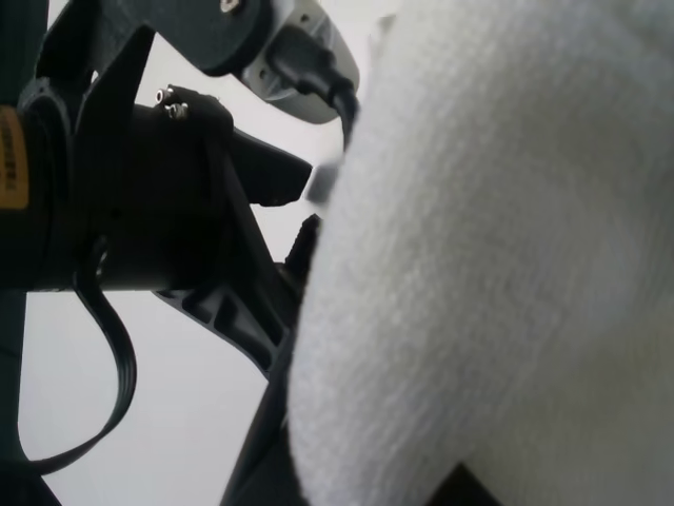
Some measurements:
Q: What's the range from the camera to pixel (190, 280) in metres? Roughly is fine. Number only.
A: 0.22
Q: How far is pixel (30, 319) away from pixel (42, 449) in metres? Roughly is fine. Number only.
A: 0.12
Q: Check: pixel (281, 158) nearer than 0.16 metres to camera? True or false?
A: false
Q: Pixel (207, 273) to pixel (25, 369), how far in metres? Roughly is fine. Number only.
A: 0.50
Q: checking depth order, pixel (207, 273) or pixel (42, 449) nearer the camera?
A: pixel (207, 273)
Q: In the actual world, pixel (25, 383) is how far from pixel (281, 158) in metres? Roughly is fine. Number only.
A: 0.49
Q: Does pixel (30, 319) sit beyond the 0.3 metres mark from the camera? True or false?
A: true
